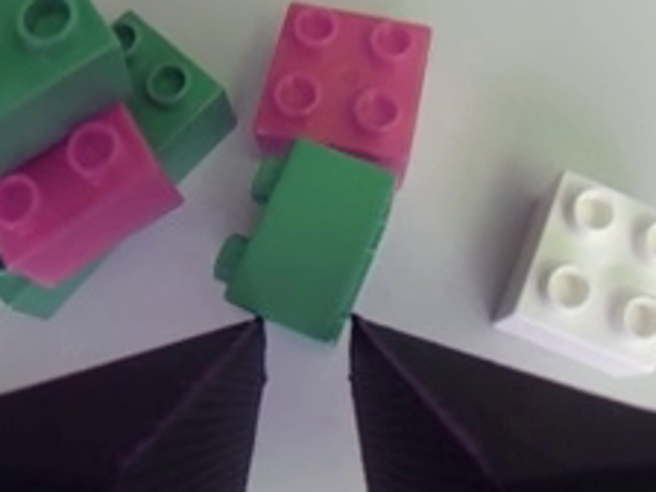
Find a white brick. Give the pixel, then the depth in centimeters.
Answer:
(598, 276), 12.0 centimeters

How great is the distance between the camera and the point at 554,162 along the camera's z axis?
0.478ft

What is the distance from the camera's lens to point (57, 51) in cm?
8.6

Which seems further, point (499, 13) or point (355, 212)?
point (499, 13)

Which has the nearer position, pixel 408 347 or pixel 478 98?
pixel 408 347

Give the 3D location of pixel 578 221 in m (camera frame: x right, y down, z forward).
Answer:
(0.047, -0.004, 0.120)

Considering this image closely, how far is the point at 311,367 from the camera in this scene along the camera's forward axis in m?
0.137

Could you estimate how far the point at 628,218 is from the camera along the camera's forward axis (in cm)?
12.3

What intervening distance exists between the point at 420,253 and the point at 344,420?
0.127 feet

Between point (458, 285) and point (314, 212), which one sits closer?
point (314, 212)

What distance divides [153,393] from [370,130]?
0.073 m

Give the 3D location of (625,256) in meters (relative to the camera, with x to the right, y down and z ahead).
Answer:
(0.058, 0.003, 0.121)

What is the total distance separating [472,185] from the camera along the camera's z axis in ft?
0.475

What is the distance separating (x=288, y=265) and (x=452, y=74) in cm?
7.0

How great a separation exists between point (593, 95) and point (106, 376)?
0.422ft

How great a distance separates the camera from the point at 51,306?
0.135 m

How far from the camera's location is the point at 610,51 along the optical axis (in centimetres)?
15.2

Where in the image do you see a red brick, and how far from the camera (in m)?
(344, 86), 0.130 m

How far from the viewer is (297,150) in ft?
0.374
